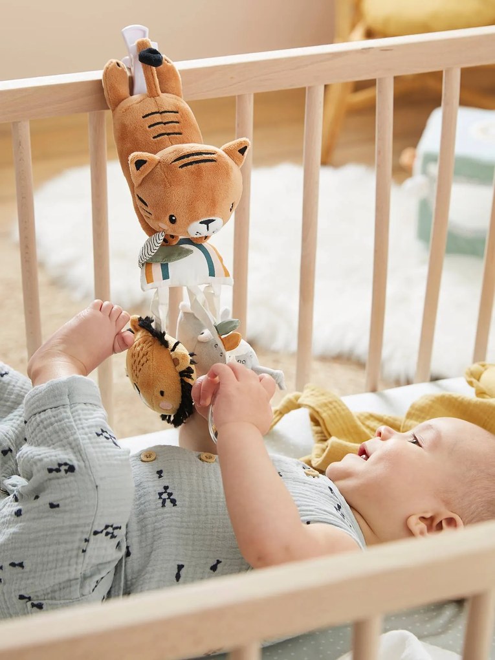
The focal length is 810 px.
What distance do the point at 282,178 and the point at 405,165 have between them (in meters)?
0.37

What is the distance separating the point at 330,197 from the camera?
238cm

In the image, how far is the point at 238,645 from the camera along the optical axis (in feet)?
1.30

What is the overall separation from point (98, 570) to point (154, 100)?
458 mm

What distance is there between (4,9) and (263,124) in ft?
3.05

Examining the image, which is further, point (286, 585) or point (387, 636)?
point (387, 636)

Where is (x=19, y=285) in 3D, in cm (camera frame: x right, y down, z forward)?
(-58, -11, 206)

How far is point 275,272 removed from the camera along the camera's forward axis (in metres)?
2.05

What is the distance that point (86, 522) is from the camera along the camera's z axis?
2.37ft

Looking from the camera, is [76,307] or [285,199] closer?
[76,307]

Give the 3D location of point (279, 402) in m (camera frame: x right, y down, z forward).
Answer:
(0.07, 0.15, 1.73)

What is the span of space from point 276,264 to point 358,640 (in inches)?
66.6

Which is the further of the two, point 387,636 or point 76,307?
point 76,307

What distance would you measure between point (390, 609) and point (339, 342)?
4.70 ft

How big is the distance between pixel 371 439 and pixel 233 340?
23cm

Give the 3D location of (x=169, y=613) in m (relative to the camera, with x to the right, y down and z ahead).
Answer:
(-0.04, 0.13, 0.37)

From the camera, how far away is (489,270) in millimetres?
1176

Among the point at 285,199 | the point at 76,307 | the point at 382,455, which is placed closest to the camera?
the point at 382,455

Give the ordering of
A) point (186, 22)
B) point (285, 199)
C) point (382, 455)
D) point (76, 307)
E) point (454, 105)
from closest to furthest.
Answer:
point (382, 455), point (454, 105), point (76, 307), point (285, 199), point (186, 22)

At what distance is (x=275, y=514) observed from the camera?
0.69m

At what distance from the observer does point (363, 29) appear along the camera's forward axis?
7.96 feet

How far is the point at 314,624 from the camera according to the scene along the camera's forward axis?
397 mm

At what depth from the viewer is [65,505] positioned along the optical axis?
0.72m
